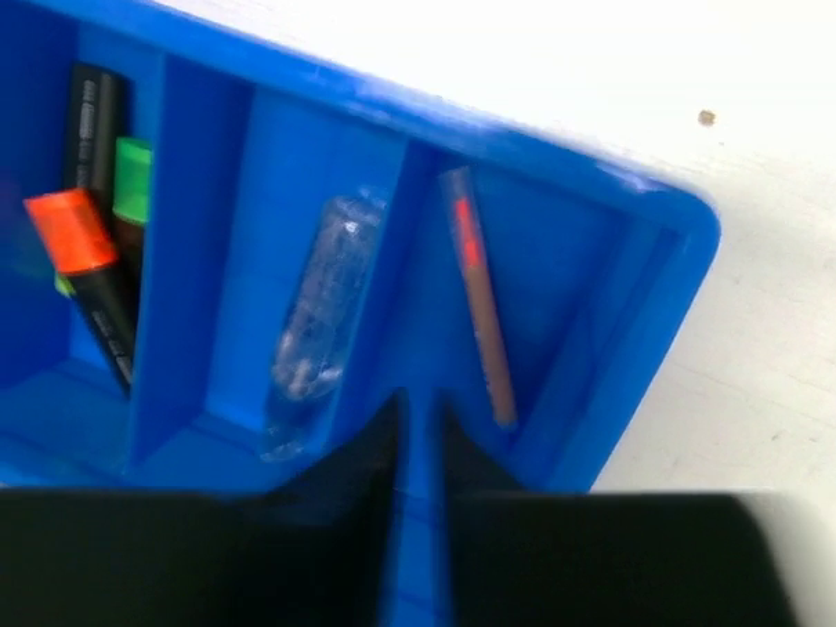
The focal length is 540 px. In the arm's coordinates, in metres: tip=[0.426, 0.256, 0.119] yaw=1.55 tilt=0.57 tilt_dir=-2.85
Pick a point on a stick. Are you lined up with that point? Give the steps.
Stick: pixel (480, 296)
Spot straight below the gripper: (471, 306)
Error right in the picture ≈ 0.004 m
Error up in the picture ≈ 0.004 m
Picture right, in the arm's axes = (cos(yaw), sin(yaw)) = (cos(1.55), sin(1.55)) = (0.021, 1.000)
Picture up, in the arm's axes = (-sin(yaw), cos(yaw)) = (-1.000, 0.021)
Move = error right · picture right + error up · picture up = 0.004 · (0.021, 1.000) + 0.004 · (-1.000, 0.021) = (-0.004, 0.004) m
New position = tip + move = (0.426, 0.256) + (-0.004, 0.004) = (0.422, 0.260) m
Distance to move = √((-0.004)² + 0.004²) = 0.006 m
Lined up (within 0.02 m)? 0.006 < 0.02, so yes
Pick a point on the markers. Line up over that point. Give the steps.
Markers: pixel (97, 264)
Spot straight below the gripper: (471, 306)
Error right in the picture ≈ -0.162 m
Error up in the picture ≈ 0.016 m
Picture right, in the arm's axes = (cos(yaw), sin(yaw)) = (cos(1.55), sin(1.55)) = (0.021, 1.000)
Picture up, in the arm's axes = (-sin(yaw), cos(yaw)) = (-1.000, 0.021)
Move = error right · picture right + error up · picture up = -0.162 · (0.021, 1.000) + 0.016 · (-1.000, 0.021) = (-0.019, -0.162) m
New position = tip + move = (0.426, 0.256) + (-0.019, -0.162) = (0.407, 0.094) m
Distance to move = √((-0.019)² + (-0.162)²) = 0.163 m
Lined up already (within 0.02 m)? 0.163 ≥ 0.02, so no
